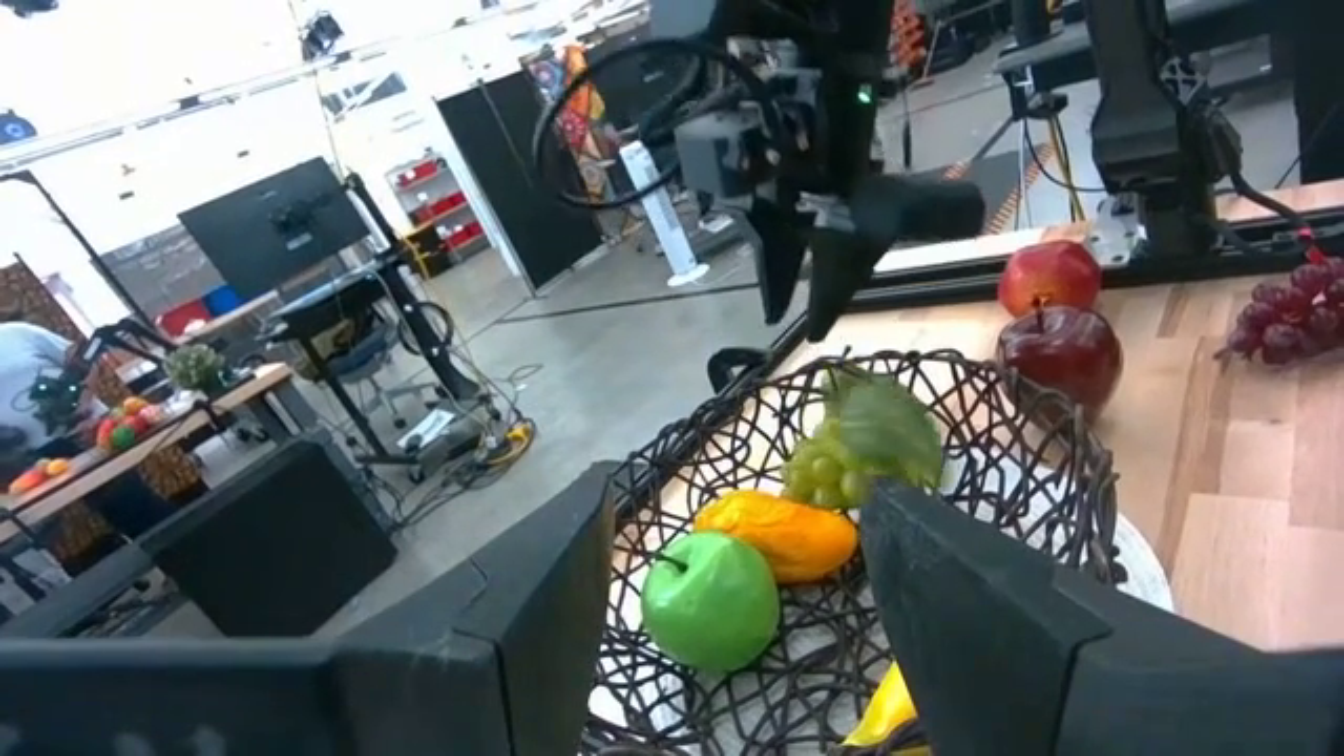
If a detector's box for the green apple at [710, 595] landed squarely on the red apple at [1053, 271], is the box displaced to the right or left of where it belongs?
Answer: Right.
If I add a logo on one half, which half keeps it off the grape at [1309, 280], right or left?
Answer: Left.
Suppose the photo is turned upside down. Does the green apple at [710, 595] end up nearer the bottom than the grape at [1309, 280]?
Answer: No.
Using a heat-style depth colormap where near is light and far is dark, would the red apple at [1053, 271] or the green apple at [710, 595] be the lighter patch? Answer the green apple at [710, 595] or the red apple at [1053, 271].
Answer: The green apple.
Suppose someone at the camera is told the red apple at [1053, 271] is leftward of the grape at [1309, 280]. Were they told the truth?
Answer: Yes.
